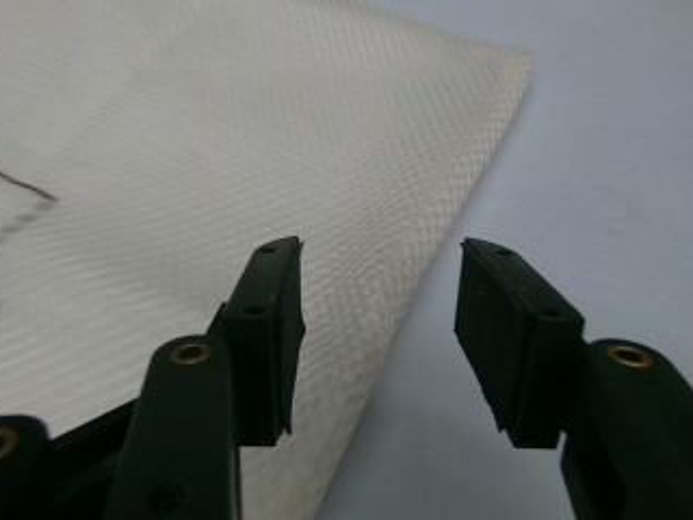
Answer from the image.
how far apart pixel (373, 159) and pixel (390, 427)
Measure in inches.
3.6 inches
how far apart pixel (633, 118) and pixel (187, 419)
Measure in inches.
8.2 inches
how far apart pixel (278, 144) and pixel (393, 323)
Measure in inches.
3.1 inches
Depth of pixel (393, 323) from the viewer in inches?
5.2 inches
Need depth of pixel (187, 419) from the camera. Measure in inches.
2.2 inches
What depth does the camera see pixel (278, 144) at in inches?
6.7 inches
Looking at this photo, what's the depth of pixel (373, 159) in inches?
6.7 inches
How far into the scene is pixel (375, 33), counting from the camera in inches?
7.8 inches
